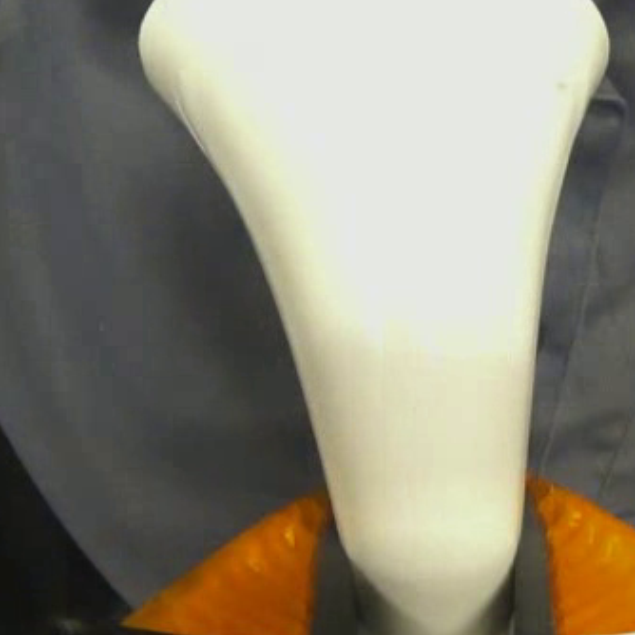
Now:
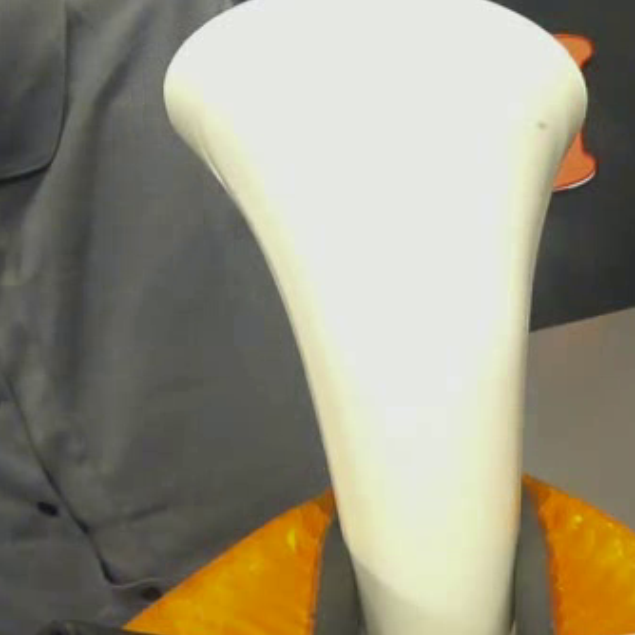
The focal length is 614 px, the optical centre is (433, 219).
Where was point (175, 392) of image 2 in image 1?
out of view
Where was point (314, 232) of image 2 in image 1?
moved
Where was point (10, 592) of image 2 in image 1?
hidden
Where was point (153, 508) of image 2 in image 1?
out of view
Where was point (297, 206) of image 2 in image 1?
moved
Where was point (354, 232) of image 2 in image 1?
moved
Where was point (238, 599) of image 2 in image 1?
on the gripper
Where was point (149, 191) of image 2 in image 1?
out of view
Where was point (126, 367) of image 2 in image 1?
out of view
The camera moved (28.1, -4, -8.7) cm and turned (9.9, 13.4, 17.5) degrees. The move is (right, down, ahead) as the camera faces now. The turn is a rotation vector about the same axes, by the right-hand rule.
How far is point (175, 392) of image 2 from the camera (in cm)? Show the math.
Match in image 1: out of view, so can't triangulate
Depth ≈ 31.4 cm
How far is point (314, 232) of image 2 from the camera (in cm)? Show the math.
Match in image 1: it moved, so can't triangulate
Depth ≈ 10.9 cm
